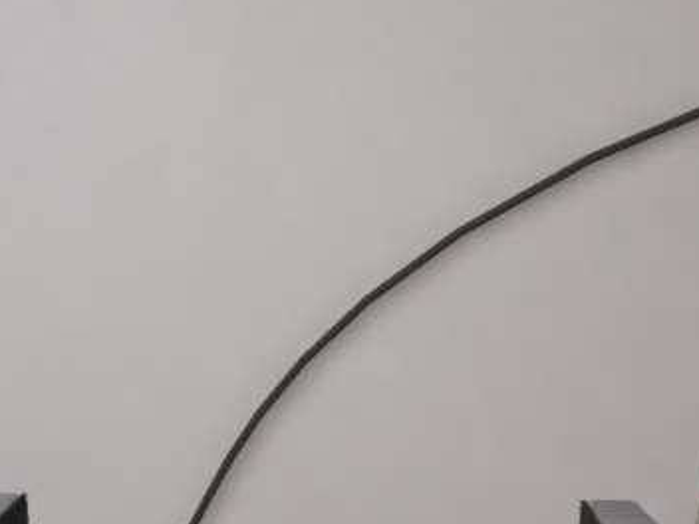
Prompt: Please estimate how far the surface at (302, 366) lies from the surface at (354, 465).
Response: 58 mm

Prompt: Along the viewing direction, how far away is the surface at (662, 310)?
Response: 391 mm

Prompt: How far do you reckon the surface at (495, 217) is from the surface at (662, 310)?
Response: 91 mm

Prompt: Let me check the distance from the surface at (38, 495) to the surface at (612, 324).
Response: 298 mm

